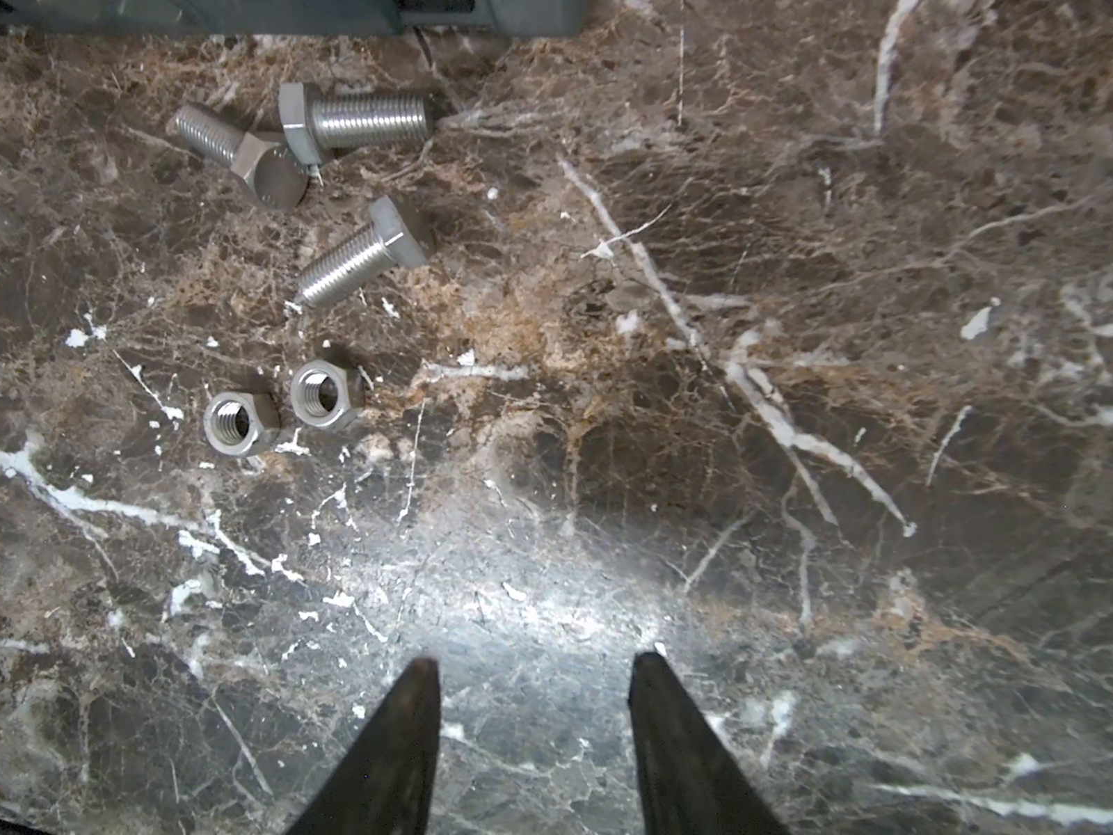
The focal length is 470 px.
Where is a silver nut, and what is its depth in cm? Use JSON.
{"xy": [242, 422], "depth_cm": 19.5}
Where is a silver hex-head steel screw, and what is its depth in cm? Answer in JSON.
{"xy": [261, 161], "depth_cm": 16.5}
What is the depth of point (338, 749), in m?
0.197
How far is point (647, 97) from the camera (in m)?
0.167
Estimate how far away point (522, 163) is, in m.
0.175
